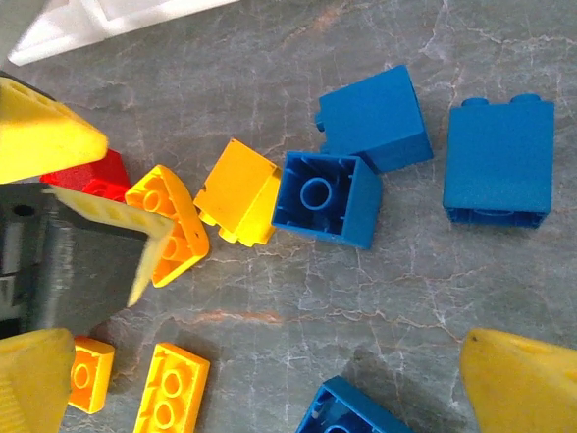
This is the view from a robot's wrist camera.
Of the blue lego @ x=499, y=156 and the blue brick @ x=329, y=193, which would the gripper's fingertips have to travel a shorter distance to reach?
blue brick
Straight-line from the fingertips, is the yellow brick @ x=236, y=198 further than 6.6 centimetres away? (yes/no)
Yes.
